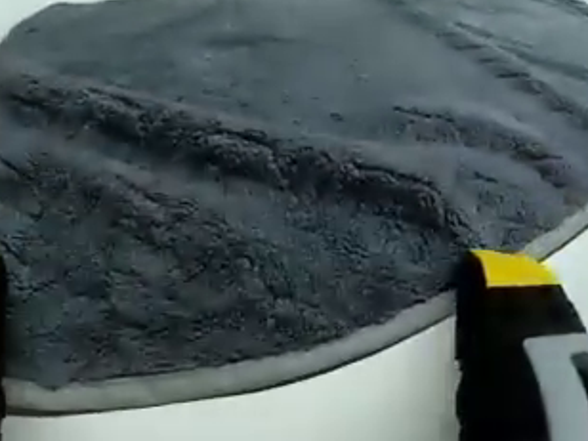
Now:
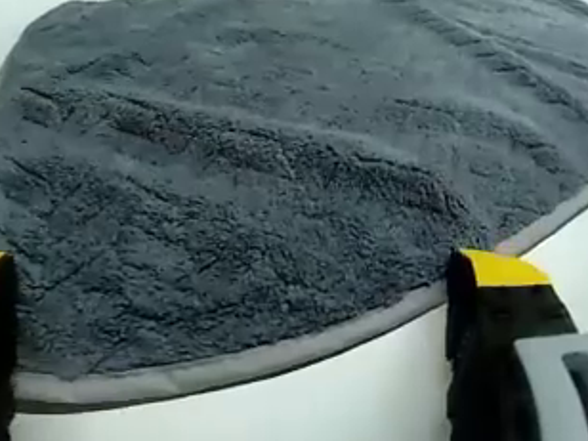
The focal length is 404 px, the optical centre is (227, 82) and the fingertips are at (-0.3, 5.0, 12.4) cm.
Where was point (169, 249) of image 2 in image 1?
[157, 255]
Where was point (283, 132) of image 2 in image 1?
[276, 136]
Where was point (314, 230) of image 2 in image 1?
[306, 242]
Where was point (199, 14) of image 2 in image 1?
[189, 16]
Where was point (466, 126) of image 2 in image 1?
[467, 136]
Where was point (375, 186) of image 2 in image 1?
[371, 197]
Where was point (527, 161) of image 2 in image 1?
[532, 173]
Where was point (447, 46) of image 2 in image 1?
[447, 51]
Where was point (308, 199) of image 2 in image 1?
[300, 211]
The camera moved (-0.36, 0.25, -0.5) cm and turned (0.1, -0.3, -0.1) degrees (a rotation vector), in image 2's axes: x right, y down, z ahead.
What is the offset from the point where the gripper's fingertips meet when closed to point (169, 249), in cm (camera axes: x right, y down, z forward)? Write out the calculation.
Same point in image 1: (157, 255)
Lens distortion: too large to triangulate
Depth ≈ 12.5 cm
Right of the camera ≈ -1.9 cm
Down from the camera ≈ 5.5 cm
From the fingertips = (right, down, depth) − fingertips = (-1.9, 5.5, 12.5) − (-0.3, 5.0, 12.4) = (-1.6, 0.5, 0.1) cm
Would closing now pinch that exact spot? yes
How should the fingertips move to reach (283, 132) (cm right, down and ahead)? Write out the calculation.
Same point in image 1: (276, 136)
Lens distortion: small
With the camera's turn undone = (276, 136) rotated by (-0.1, 0.3, 0.1) degrees = (278, 137)
Shift in x = 278 − 283 = -5 px, too small to triangulate
Depth ≈ 18.1 cm
Right of the camera = (x − centre x) × depth ÷ focal length = (283 − 227) × 18.1 ÷ 404 = 2.5 cm
Down from the camera = (y − centre y) × depth ÷ focal length = (132 − 82) × 18.1 ÷ 404 = 2.2 cm
From the fingertips = (right, down, depth) − fingertips = (2.5, 2.2, 18.1) − (-0.3, 5.0, 12.4) = (2.8, -2.8, 5.7) cm
Would closing now pinch that exact spot? no
